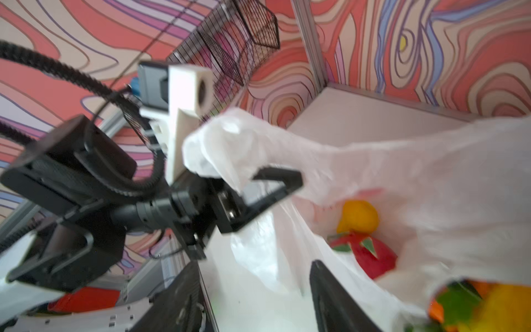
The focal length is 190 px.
Pushing it away from the image centre, which direction does the dragon fruit at (371, 256) go: right or left?
right

In photo terms, if a rope tied to the dragon fruit at (371, 256) is pulled leftwards, does the dragon fruit at (371, 256) move toward the centre or away from the centre?
toward the centre

From the wrist camera's view, if the gripper slides left, is it moving away from or toward the lemon at (357, 216)?
away from

